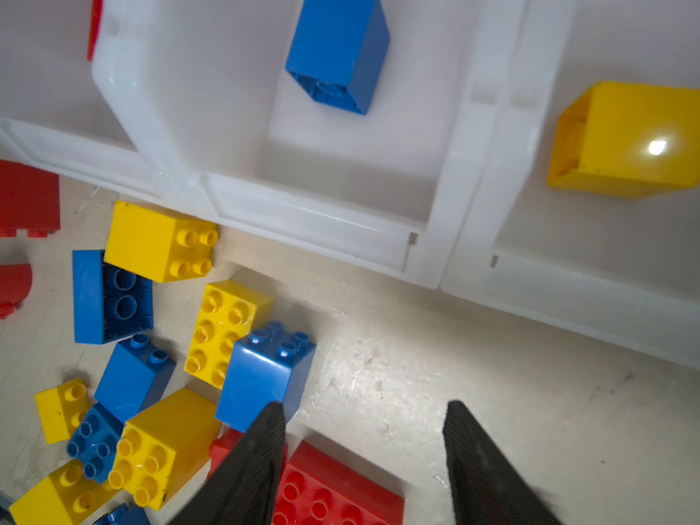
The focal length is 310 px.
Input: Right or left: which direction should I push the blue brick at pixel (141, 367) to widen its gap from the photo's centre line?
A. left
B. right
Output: A
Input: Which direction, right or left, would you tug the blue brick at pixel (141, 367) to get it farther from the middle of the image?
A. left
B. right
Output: A
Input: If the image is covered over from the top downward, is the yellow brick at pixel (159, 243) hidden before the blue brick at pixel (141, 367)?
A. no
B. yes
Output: B
